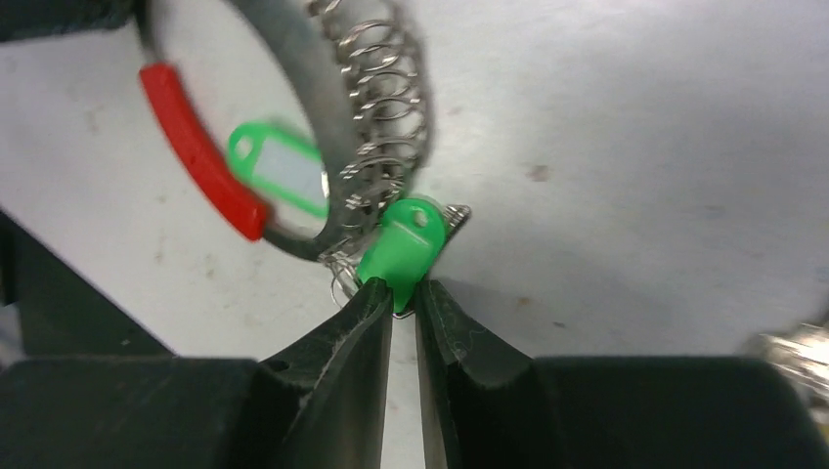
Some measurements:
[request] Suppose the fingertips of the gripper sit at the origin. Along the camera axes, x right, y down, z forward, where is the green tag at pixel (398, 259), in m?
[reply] [-0.001, -0.010, -0.006]
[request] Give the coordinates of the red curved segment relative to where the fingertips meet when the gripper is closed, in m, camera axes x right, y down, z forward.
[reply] [-0.068, -0.032, 0.019]
